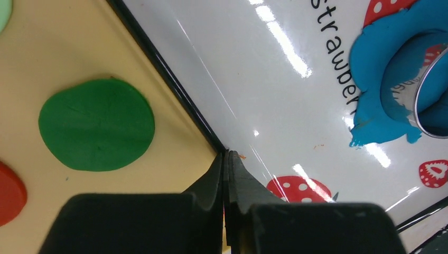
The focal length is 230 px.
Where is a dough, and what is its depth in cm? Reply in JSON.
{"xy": [97, 116], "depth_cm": 13.6}
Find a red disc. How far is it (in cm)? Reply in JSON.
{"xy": [13, 190], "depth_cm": 14.4}
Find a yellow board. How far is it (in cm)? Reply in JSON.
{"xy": [69, 45], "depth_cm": 12.2}
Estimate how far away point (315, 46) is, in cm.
14.8
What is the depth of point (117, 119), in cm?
13.9
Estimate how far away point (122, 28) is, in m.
0.124
